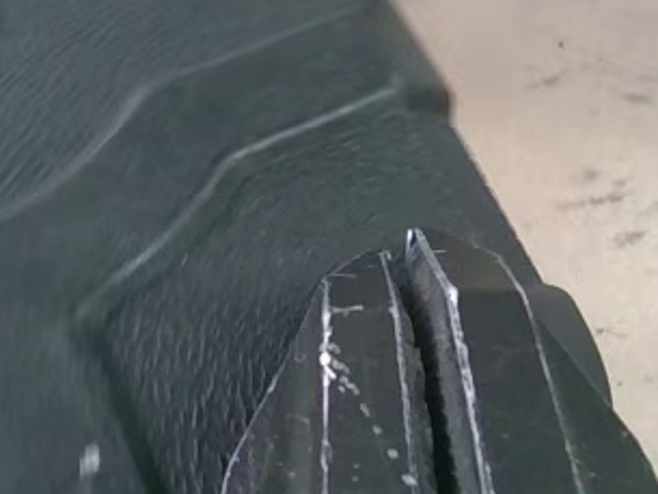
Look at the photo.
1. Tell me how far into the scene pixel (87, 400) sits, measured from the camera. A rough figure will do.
9 centimeters.
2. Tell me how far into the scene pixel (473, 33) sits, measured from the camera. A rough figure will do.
19 centimeters.
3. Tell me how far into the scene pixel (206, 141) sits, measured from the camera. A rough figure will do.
11 centimeters.
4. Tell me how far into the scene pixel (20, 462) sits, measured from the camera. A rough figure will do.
8 centimeters.
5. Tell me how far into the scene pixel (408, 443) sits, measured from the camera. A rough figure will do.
6 centimeters.
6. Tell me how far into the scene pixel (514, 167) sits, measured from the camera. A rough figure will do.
17 centimeters.
